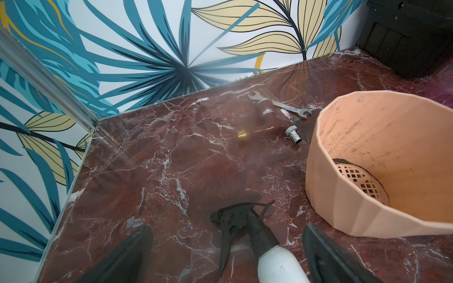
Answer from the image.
Q: Starting at the camera, which would the arm touch after the shorter straight move, the white spray bottle at x=276, y=262 or the wrench at x=278, y=104?
A: the white spray bottle
Q: After a quarter turn clockwise of the image, which of the wrench at x=278, y=104 or the white spray bottle at x=276, y=262 lies closer to the left edge?
A: the white spray bottle
